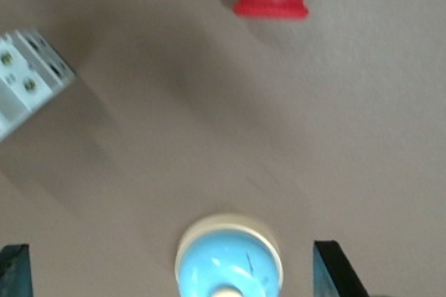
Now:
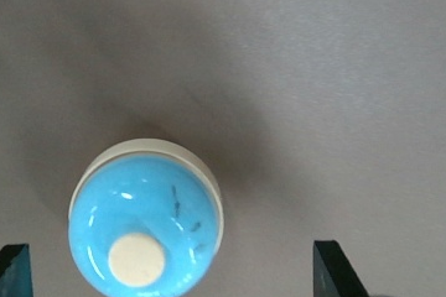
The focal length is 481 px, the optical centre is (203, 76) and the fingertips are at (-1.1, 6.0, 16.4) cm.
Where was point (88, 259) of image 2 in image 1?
out of view
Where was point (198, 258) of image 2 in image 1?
out of view
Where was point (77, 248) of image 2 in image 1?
out of view
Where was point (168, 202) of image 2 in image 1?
[244, 266]
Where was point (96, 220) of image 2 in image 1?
[197, 279]
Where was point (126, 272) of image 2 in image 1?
out of view
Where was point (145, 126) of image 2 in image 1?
[222, 205]
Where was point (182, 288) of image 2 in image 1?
out of view
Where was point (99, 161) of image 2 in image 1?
[193, 233]
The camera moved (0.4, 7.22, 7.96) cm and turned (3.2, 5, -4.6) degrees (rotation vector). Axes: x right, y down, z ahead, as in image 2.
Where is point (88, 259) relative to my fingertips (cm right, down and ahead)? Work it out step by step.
Match in image 1: out of view, so can't triangulate
Estimated depth ≈ 17.4 cm
Right of the camera = (x − centre x) × depth ÷ focal length = (88 − 203) × 17.4 ÷ 481 = -4.2 cm
Down from the camera = (y − centre y) × depth ÷ focal length = (259 − 76) × 17.4 ÷ 481 = 6.6 cm
Offset = (right, down, depth) − fingertips = (-4.2, 6.6, 17.4) − (-1.1, 6.0, 16.4) = (-3.1, 0.6, 1.0) cm
Between the fingers? maybe
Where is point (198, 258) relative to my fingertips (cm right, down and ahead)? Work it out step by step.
Match in image 1: out of view, so can't triangulate
Estimated depth ≈ 17.6 cm
Right of the camera = (x − centre x) × depth ÷ focal length = (198 − 203) × 17.6 ÷ 481 = -0.2 cm
Down from the camera = (y − centre y) × depth ÷ focal length = (258 − 76) × 17.6 ÷ 481 = 6.7 cm
Offset = (right, down, depth) − fingertips = (-0.2, 6.7, 17.6) − (-1.1, 6.0, 16.4) = (0.9, 0.7, 1.2) cm
Between the fingers? maybe
